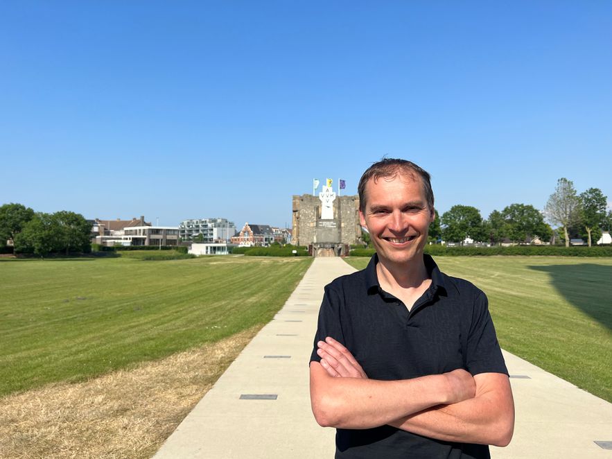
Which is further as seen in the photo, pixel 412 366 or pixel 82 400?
pixel 82 400

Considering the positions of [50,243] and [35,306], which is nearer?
[35,306]

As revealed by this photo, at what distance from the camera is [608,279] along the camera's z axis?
25828 millimetres

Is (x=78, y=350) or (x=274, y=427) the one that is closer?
(x=274, y=427)

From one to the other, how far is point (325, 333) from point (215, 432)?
307cm

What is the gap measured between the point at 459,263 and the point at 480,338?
4528cm

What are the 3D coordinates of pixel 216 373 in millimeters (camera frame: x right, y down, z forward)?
(-1342, 2158, 6891)

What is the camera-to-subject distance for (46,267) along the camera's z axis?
44562 mm

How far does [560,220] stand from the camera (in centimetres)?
7319

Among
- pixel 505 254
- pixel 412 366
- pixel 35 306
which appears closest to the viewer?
pixel 412 366

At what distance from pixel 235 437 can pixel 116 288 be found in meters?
20.3

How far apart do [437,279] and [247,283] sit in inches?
834

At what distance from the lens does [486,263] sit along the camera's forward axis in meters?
43.3

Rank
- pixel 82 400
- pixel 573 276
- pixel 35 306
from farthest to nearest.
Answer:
pixel 573 276
pixel 35 306
pixel 82 400

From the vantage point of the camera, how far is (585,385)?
21.1 feet

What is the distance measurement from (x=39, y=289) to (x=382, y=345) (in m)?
24.4

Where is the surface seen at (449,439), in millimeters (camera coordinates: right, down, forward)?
(576, 842, 1845)

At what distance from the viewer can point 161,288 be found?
22234 mm

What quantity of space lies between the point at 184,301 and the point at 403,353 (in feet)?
50.0

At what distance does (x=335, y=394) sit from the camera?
1.86 metres

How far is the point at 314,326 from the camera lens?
10750mm

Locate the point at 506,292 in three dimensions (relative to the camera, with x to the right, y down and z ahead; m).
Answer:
(8.56, 2.67, 19.55)

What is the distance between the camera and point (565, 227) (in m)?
72.6
